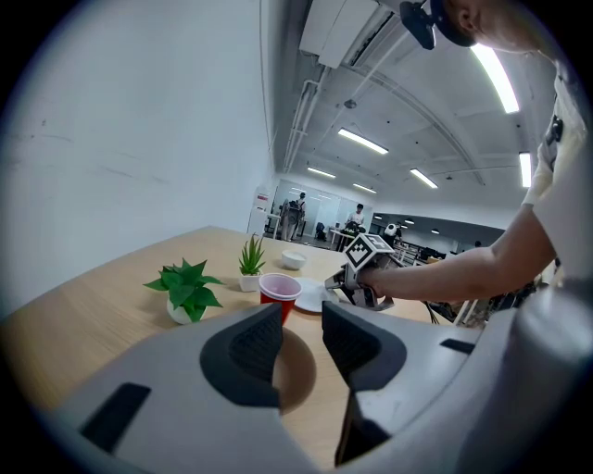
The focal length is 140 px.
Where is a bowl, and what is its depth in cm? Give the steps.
Pixel: (293, 260)
Edges: (282, 258), (305, 262)
Span in the image = √((305 − 282)² + (262 − 258)²) = 23 px
Real span ≈ 8.6 cm
Depth = focal length × real span / span in the image = 140 × 8.6 / 23 = 52.3 cm
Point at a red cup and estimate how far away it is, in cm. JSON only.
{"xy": [281, 289], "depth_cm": 26.2}
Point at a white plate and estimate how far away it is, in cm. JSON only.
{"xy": [313, 295], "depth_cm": 36.1}
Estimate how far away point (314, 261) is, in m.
0.68
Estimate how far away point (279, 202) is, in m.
5.07
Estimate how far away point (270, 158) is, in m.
3.21
